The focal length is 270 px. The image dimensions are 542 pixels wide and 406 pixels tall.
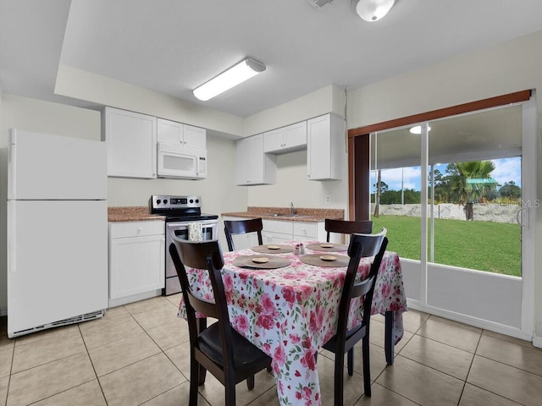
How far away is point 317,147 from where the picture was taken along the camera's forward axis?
3.41 metres

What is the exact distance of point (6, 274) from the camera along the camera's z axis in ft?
8.72

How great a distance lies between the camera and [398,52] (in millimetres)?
2490

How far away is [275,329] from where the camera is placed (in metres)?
1.13

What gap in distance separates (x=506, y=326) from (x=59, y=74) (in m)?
4.79

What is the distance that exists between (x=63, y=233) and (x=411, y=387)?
2928 mm

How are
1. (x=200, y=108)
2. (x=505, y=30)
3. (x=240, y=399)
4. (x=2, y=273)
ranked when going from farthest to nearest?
(x=200, y=108)
(x=2, y=273)
(x=505, y=30)
(x=240, y=399)

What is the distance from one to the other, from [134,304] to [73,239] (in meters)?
1.00

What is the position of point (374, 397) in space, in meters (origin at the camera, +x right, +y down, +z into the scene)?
(0.61, 1.13, 1.55)

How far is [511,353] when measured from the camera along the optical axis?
2.01 metres

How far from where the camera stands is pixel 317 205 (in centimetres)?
379

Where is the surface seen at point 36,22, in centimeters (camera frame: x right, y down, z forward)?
(-149, -115, 170)

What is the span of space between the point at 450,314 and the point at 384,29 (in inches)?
105

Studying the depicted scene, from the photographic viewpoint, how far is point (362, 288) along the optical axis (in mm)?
1312

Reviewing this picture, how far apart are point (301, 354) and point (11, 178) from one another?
8.50ft

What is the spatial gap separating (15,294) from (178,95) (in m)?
2.67

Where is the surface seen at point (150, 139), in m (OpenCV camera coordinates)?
(-1.53, -0.80, 3.37)

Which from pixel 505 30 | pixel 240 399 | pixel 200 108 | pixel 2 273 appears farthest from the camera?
pixel 200 108

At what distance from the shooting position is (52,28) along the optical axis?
5.80 ft

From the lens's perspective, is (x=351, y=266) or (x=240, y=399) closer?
(x=351, y=266)

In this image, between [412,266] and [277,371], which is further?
[412,266]

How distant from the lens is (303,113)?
354 centimetres

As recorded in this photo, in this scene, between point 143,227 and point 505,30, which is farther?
point 143,227
